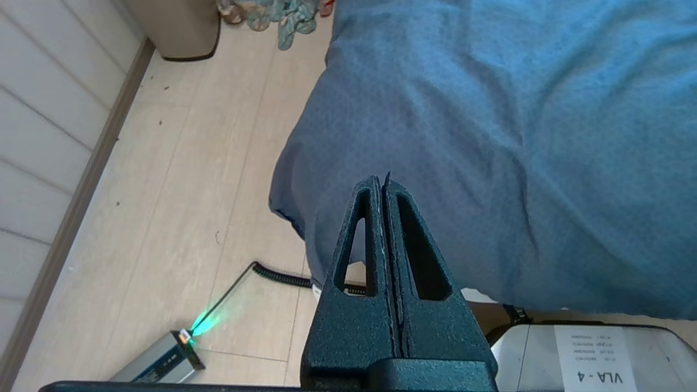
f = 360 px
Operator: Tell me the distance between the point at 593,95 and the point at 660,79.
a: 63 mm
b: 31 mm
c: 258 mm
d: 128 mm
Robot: a
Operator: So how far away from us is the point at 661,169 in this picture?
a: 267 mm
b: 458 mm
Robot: a
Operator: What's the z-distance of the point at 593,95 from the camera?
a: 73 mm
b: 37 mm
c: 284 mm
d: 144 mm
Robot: c
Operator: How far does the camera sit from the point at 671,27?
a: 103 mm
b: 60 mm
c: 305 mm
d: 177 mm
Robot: c
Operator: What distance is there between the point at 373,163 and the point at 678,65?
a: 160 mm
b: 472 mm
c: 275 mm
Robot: c
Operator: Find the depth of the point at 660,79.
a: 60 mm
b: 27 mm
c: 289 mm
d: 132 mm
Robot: c
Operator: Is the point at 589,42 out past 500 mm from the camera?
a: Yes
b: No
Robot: b
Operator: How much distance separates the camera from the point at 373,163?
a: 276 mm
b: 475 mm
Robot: a
